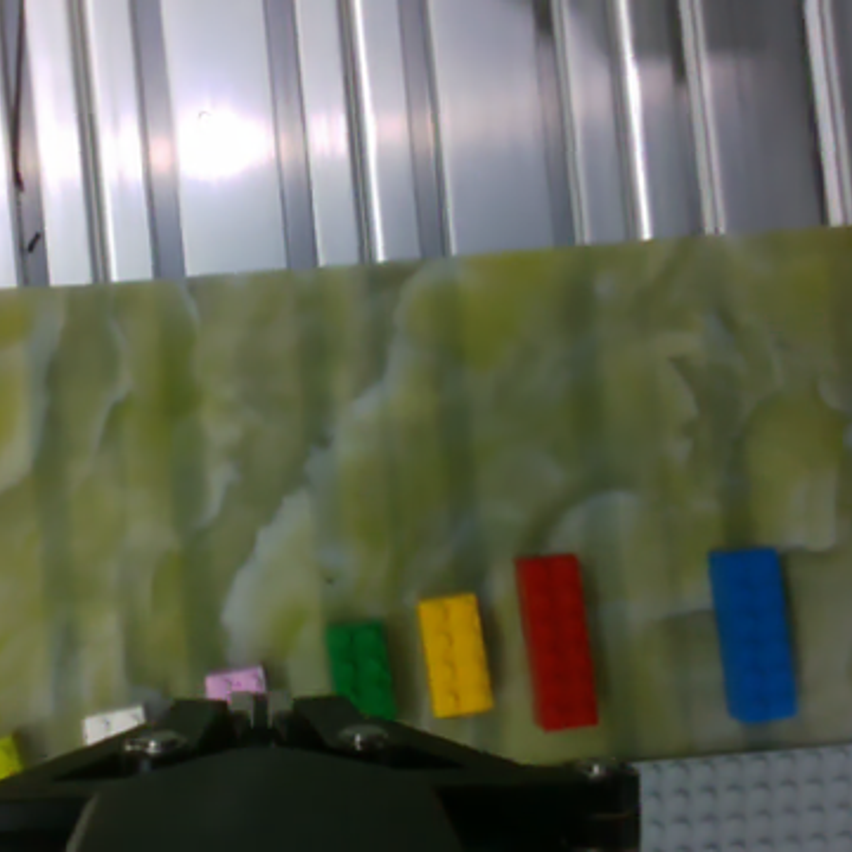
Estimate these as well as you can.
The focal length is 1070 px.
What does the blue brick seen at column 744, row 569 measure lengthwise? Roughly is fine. 0.05 metres
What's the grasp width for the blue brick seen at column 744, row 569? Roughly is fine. 0.02 metres
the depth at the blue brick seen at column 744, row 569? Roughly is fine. 0.31 metres
